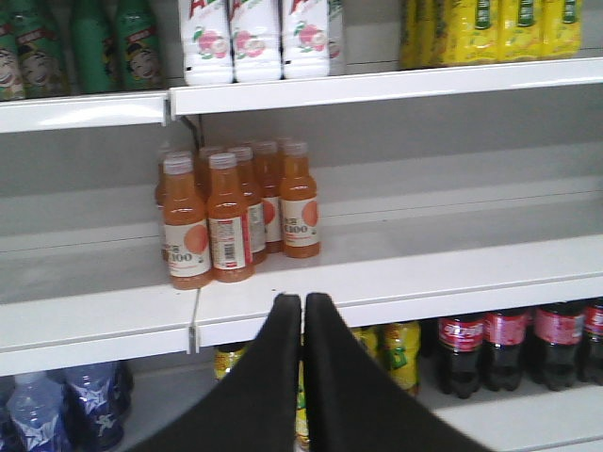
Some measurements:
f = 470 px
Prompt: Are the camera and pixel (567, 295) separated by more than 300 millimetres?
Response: yes

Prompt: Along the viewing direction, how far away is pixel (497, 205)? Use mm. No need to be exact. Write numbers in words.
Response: nine hundred ninety-five millimetres

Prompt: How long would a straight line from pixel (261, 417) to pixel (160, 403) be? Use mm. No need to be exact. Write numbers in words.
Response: nine hundred fifty millimetres

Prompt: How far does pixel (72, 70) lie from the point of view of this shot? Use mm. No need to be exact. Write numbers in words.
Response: eight hundred twelve millimetres

